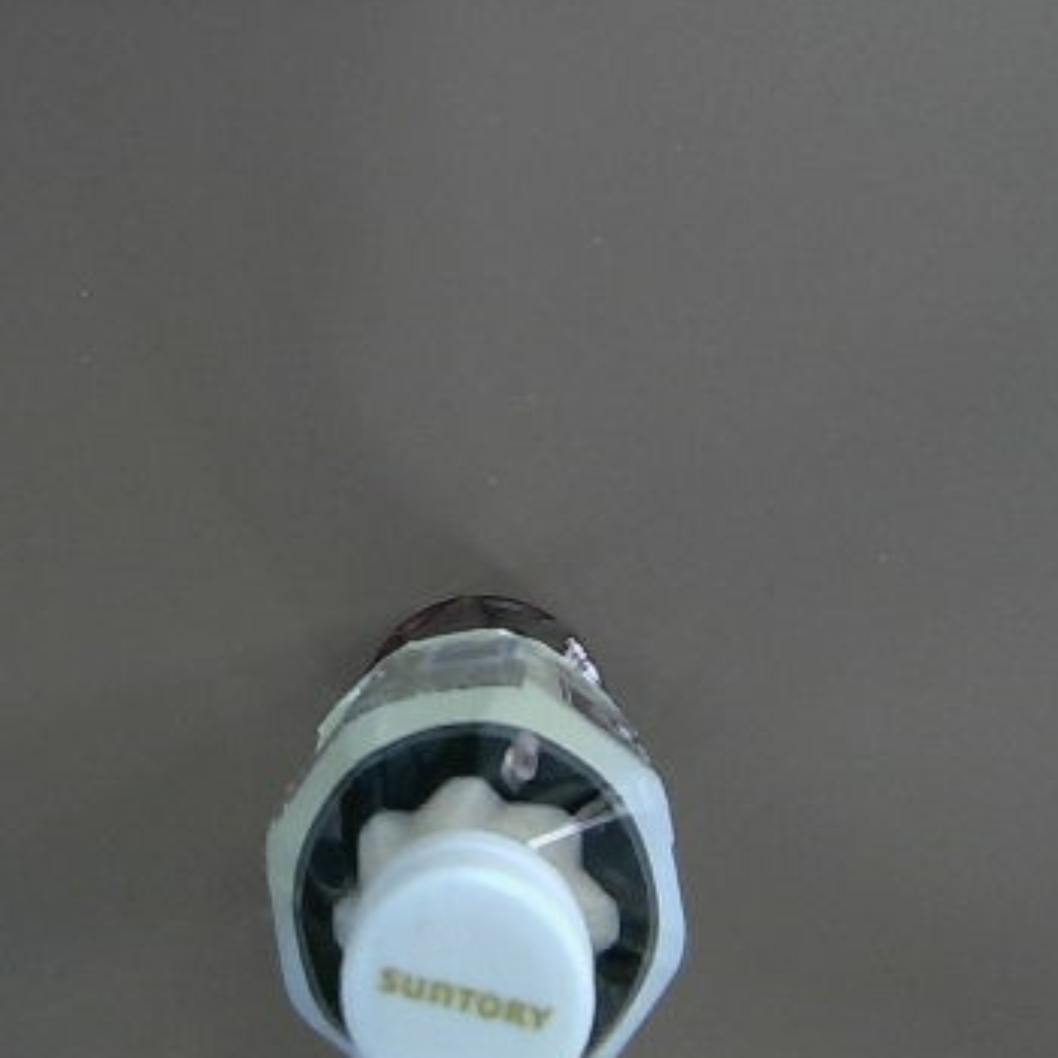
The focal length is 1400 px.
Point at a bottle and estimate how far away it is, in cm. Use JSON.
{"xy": [473, 872], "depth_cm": 17.0}
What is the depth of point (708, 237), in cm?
37.6
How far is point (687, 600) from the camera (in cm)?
37.1
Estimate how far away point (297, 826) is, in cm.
20.9
